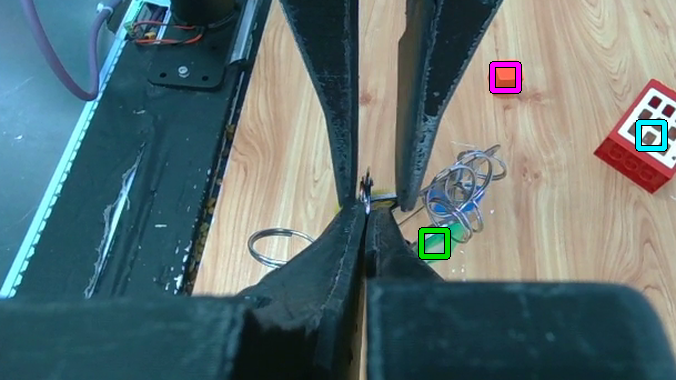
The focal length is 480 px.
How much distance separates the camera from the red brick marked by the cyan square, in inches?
Roughly 17.0 inches
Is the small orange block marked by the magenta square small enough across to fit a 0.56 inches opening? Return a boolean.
False
